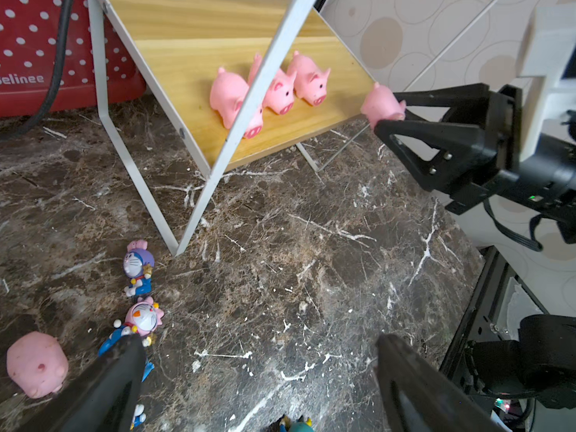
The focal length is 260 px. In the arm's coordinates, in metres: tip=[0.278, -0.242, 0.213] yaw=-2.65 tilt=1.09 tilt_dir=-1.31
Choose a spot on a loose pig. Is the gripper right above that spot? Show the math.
Loose pig: pixel (37, 363)
Where the gripper would land: (173, 366)
Offset right in the picture ~ -0.106 m
Offset up in the picture ~ 0.000 m
Picture right, in the arm's axes = (cos(yaw), sin(yaw)) = (cos(-2.65), sin(-2.65)) = (-0.882, -0.472)
Picture up, in the arm's axes = (-sin(yaw), cos(yaw)) = (0.472, -0.882)
Move = offset right * picture right + offset up * picture up = -0.106 * (-0.882, -0.472) + 0.000 * (0.472, -0.882) = (0.093, 0.050) m
Goal = tip + move = (0.278, -0.242) + (0.093, 0.050) = (0.371, -0.192) m
Length of the move = sqrt(0.093**2 + 0.050**2) = 0.106 m
Lined up (within 0.02 m)? 0.106 >= 0.02, so no
